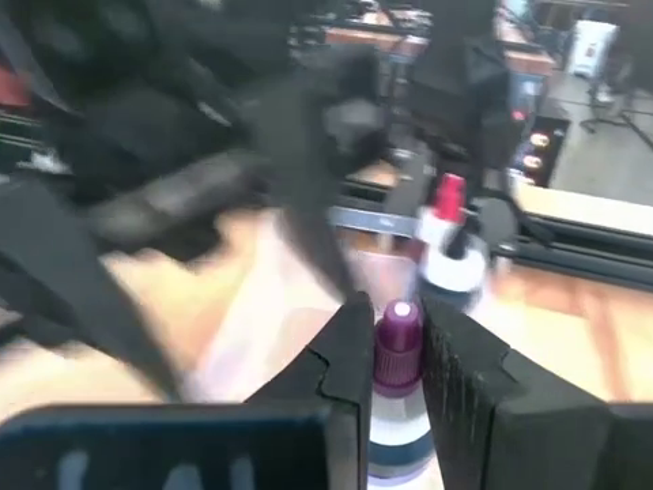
is there a purple-capped food coloring bottle here
Yes or no?
yes
Say whether the spot at (182, 222) sits closer to the lens than the spot at (101, 308) does. Yes or no?
no
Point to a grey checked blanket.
not in frame
